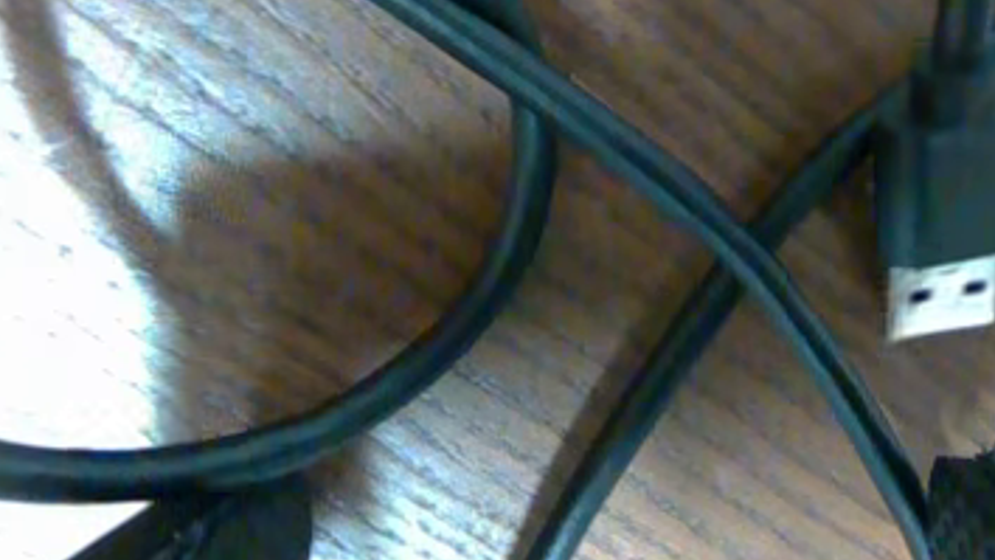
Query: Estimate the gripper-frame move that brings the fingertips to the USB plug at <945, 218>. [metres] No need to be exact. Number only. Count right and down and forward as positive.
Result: (0.03, -0.03, 0.01)
